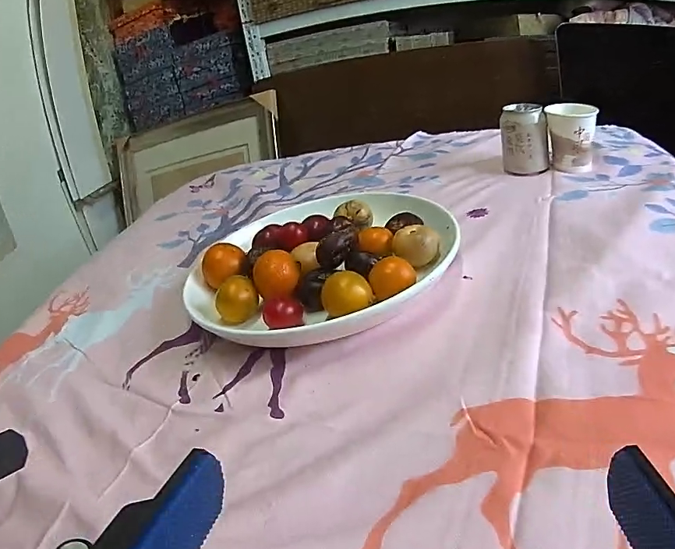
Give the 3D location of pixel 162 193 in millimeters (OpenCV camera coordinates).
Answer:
(-632, -295, 1627)

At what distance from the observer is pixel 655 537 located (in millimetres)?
67

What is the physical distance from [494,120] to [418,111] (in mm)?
225

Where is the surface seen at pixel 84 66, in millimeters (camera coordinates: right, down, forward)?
(-973, -782, 1501)

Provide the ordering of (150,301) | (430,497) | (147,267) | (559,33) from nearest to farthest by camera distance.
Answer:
1. (430,497)
2. (150,301)
3. (147,267)
4. (559,33)

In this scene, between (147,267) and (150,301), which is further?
(147,267)

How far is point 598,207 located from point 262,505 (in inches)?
17.19

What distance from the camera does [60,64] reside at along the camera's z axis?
139.0 centimetres

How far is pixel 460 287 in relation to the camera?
1.293 feet

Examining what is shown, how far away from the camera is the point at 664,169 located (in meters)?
0.500

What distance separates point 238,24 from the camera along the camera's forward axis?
1.495 metres

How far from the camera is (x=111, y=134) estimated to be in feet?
5.493

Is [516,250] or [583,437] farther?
[516,250]

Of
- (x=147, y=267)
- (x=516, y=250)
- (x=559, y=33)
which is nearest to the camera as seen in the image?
(x=516, y=250)

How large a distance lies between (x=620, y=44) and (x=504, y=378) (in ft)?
3.953

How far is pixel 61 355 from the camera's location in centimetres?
45.0

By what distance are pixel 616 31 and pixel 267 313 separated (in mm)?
1230

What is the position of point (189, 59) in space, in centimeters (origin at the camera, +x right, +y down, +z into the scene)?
(-56.0, -78.0, 157.3)

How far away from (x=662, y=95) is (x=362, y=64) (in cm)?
87.8

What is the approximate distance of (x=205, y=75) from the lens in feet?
5.195

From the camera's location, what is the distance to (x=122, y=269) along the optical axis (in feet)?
2.005

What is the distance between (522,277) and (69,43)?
176.6 cm

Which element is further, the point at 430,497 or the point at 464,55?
the point at 464,55
